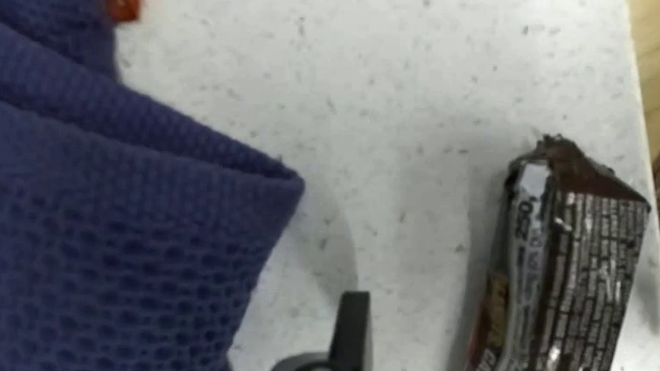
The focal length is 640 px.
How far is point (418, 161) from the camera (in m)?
0.16
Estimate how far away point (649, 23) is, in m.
0.29
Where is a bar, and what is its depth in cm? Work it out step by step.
Position in the image: (561, 316)
Edge pixels: (489, 289), (624, 316)
Span in pixels = √((624 − 489)² + (316 − 289)²) = 138 px
Actual span ≈ 3.2 cm
Distance = focal length × actual span ÷ span in pixels = 640 × 3.2 ÷ 138 = 14.8 cm
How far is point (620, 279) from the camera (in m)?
0.15
